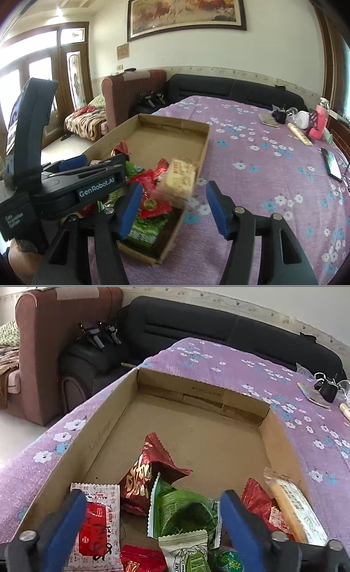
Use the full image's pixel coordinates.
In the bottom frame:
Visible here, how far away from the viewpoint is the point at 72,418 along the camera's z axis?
0.238m

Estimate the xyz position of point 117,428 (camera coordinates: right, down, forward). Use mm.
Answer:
(-65, -1, 235)

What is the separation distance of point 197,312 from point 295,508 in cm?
159.8

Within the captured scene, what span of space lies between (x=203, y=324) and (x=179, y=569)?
62.64 inches

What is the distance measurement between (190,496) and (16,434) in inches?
58.21

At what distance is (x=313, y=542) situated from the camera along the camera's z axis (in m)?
0.109

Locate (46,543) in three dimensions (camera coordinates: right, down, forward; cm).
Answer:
(-4.5, 4.1, 5.9)

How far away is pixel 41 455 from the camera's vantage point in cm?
17.9

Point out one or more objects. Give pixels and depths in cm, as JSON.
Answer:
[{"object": "dark red packet", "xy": [148, 469], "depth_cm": 15.0}, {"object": "pale yellow biscuit packet", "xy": [296, 511], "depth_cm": 13.5}, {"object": "shallow cardboard box", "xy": [93, 437], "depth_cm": 18.8}, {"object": "red-and-white packet", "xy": [97, 528], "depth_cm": 12.7}]

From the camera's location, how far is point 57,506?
131 millimetres

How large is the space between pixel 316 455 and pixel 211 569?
0.267 metres

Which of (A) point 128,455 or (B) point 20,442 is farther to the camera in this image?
(B) point 20,442

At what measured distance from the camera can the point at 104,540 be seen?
0.400 feet

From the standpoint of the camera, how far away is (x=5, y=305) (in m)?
1.786

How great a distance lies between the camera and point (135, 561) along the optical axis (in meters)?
0.113

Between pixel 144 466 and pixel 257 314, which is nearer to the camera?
pixel 144 466

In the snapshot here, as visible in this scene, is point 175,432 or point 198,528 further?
point 175,432

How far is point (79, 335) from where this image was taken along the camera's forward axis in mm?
1209
